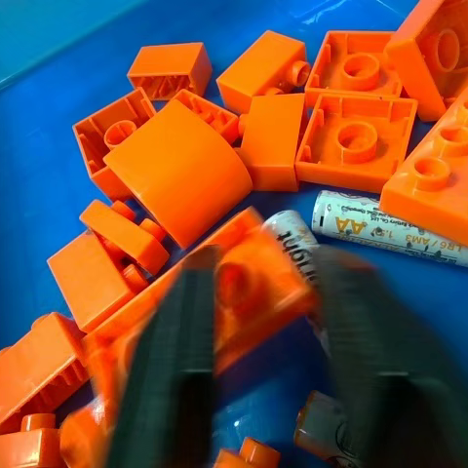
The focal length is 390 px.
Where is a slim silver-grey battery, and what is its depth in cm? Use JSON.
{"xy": [344, 216], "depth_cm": 11.5}
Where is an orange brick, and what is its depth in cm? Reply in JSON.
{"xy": [355, 140], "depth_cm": 12.6}
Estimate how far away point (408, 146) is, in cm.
11.6
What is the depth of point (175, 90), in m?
0.170
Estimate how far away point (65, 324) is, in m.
0.118
